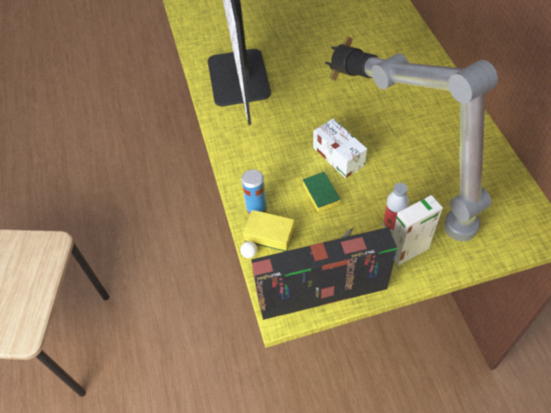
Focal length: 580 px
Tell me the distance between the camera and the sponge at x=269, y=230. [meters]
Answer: Approximately 1.40m.
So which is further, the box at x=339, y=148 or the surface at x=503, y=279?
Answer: The surface at x=503, y=279 is further away.
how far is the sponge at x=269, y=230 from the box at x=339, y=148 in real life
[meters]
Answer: roughly 0.29m
